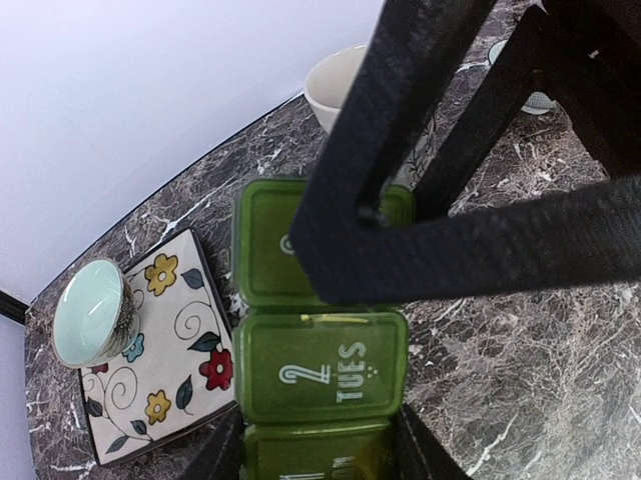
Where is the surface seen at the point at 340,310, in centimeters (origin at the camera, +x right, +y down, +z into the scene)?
(0.6, 1.6, 7.6)

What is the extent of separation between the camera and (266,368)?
0.073 metres

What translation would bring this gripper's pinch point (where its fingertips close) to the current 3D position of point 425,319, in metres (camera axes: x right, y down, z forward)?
(0.085, 0.007, 0.162)

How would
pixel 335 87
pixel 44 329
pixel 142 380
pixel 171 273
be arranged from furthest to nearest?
pixel 44 329
pixel 171 273
pixel 142 380
pixel 335 87

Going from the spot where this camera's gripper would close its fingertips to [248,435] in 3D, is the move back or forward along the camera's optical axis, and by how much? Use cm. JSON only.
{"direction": "back", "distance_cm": 2.0}

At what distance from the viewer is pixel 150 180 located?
479 millimetres

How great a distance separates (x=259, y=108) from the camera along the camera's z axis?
1.604 feet

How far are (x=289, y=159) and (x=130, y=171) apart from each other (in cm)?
24.7

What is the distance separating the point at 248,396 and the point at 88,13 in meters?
0.449

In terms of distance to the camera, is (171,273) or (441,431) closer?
(441,431)

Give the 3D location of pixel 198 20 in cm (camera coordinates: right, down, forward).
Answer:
(-14.5, -28.2, 36.1)

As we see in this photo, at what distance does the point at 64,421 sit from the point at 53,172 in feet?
1.109

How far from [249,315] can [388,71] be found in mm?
57

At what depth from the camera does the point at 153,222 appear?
42.9cm

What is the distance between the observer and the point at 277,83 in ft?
1.552

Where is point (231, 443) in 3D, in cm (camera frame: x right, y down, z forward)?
(-1.9, 4.8, 7.1)

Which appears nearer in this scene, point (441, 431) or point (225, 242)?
point (441, 431)

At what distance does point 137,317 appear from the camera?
0.332 meters

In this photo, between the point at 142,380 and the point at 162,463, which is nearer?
the point at 162,463

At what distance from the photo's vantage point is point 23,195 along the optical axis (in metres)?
0.379

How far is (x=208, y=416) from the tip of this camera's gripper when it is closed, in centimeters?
20.3

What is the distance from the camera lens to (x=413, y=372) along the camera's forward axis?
0.236 meters

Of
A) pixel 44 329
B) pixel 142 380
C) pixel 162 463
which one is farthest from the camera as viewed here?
pixel 44 329

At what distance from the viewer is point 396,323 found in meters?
0.079

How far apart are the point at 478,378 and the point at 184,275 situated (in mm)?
293

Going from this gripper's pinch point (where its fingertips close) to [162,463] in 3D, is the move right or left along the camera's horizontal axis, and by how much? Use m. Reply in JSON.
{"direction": "left", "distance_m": 0.036}

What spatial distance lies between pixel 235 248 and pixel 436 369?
213mm
